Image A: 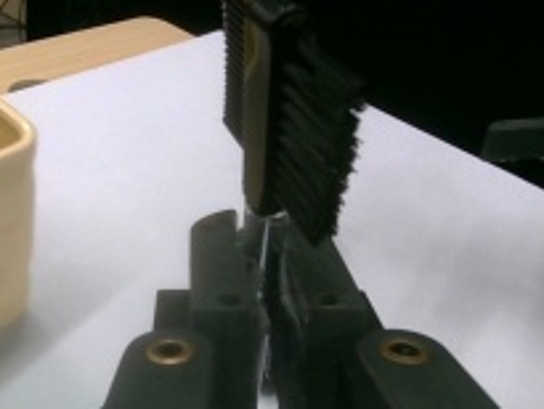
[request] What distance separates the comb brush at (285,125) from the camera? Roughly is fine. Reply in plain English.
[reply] Depth: 8 cm.
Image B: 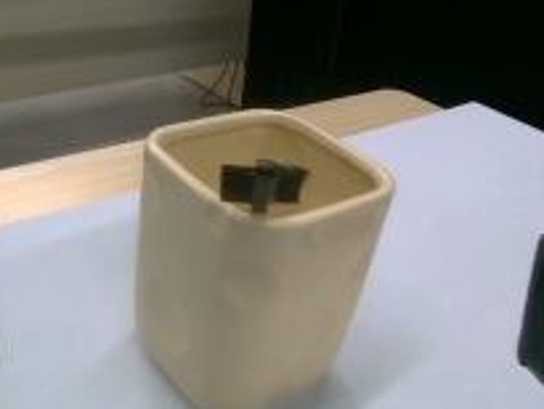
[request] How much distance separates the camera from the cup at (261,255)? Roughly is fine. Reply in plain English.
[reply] 19 cm, roughly.
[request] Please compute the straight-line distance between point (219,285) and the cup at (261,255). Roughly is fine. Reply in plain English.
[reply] Around 2 cm, point to point.
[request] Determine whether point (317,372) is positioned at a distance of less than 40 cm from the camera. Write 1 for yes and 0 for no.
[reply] 1
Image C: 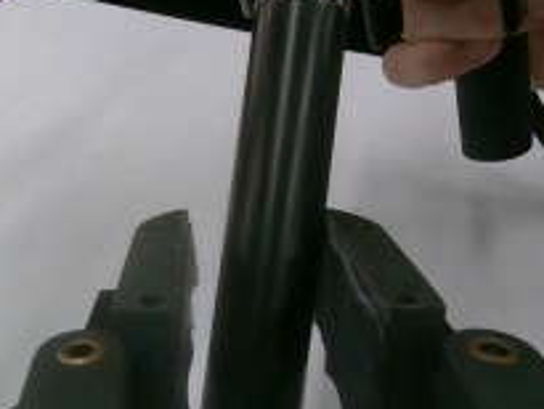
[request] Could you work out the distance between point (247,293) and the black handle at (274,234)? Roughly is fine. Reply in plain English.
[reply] The distance is about 1 cm.
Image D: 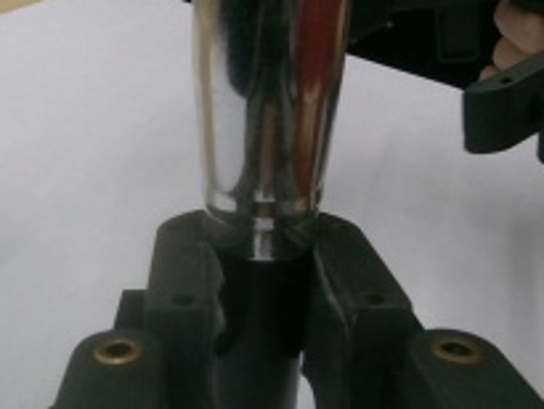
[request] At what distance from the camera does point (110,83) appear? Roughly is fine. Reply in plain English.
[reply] It's about 40 cm away.
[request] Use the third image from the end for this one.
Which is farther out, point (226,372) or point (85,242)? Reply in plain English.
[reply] That would be point (85,242).
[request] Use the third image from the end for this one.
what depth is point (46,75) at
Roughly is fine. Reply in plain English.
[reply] About 145 cm.
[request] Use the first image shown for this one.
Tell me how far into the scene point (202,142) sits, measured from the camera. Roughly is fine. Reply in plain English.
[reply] Depth: 47 cm.
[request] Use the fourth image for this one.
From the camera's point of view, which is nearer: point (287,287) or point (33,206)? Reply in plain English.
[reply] point (287,287)
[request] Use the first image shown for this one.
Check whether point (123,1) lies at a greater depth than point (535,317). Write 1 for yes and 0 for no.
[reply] 1
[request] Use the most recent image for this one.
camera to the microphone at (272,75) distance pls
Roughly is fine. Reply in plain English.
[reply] It's about 7 cm away.
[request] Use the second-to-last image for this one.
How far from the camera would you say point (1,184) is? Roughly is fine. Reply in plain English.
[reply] Close to 28 cm.
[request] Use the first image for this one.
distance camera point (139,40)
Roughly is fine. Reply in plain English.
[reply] Maybe 63 cm.
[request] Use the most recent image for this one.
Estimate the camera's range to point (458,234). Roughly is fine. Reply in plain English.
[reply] Looks like 34 cm.
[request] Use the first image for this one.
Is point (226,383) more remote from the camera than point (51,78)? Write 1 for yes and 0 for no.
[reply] 0
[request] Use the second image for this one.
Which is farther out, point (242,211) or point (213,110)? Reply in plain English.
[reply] Point (213,110) lies farther out.
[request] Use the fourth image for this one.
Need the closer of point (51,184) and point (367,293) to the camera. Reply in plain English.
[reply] Going with point (367,293).
